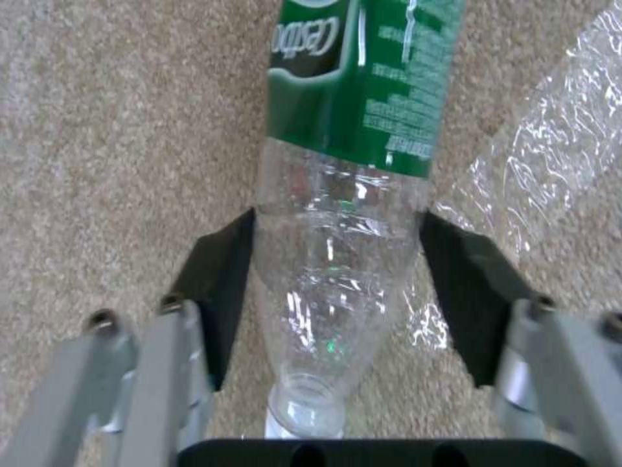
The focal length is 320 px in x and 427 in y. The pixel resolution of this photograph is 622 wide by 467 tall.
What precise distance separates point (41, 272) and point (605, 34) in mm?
272

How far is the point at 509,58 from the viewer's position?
13.4 centimetres

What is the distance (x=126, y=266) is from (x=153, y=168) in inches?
1.56

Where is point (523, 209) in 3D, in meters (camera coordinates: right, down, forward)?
(0.095, -0.008, 0.139)

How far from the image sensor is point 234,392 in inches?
6.13

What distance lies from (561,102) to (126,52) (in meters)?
0.196

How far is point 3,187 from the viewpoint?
0.509 feet

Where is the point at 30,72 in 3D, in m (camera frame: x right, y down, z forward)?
(-0.134, -0.057, 0.149)

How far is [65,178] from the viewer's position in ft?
0.500

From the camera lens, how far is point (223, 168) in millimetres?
146

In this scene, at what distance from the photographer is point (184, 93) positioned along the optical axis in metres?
0.145

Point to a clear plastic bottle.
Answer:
[354, 96]

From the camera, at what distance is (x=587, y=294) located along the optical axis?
5.49 inches

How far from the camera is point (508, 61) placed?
134mm

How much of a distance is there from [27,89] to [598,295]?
10.84 inches
